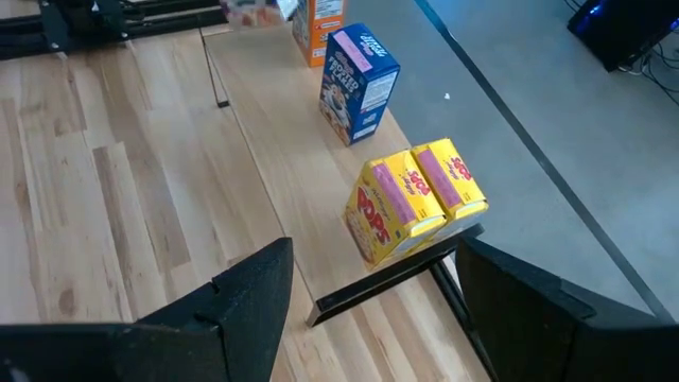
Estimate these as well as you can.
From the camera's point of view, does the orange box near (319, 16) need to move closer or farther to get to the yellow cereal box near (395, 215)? closer
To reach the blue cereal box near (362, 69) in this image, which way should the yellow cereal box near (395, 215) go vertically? up
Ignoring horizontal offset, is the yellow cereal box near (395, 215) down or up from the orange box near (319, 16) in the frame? down
